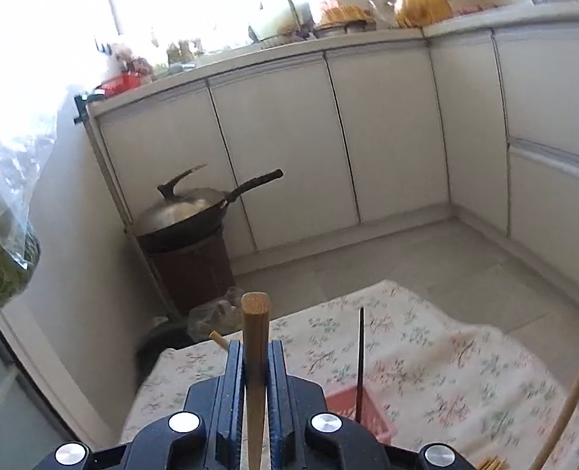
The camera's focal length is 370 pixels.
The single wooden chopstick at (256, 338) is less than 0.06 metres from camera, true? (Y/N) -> N
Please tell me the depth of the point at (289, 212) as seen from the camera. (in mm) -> ~1326 millimetres
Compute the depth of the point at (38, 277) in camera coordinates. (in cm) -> ~59 centimetres
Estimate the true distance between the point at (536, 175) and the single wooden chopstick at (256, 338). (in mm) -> ~1030 millimetres
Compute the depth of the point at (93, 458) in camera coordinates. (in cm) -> ~6 centimetres
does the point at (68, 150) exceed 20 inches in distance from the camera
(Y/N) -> Y
